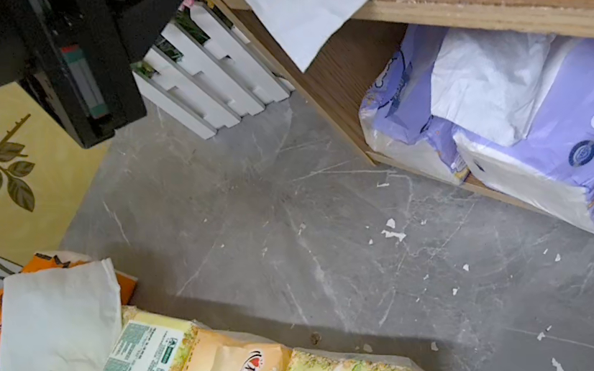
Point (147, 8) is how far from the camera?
Approximately 22.6 cm.

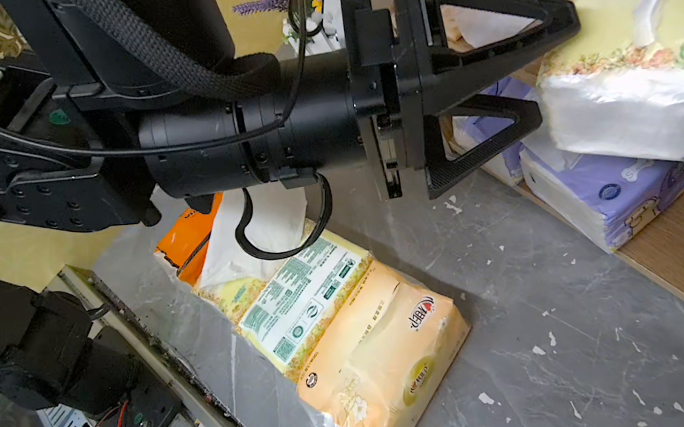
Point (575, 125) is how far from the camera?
Approximately 21.5 cm.

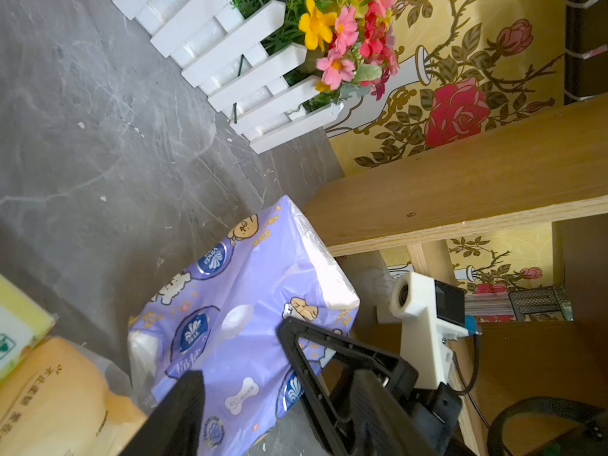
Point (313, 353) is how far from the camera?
Approximately 19.4 cm.

